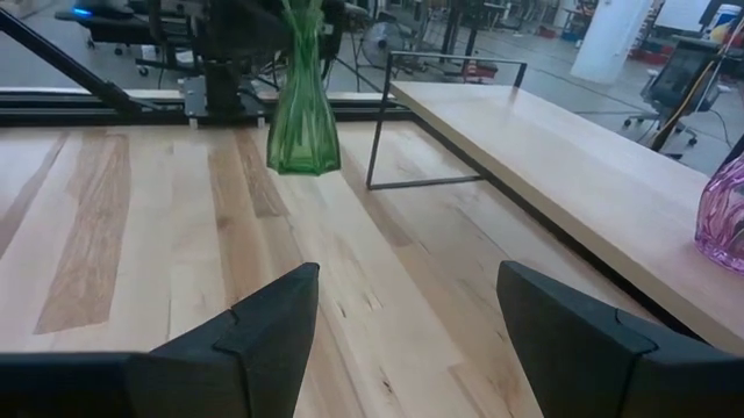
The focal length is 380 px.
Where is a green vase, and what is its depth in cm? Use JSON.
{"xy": [303, 152], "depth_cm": 32.1}
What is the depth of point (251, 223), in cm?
42.4
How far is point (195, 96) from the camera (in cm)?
64.9
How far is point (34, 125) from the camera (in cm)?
54.0
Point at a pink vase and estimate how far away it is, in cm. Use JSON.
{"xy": [719, 233], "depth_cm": 20.8}
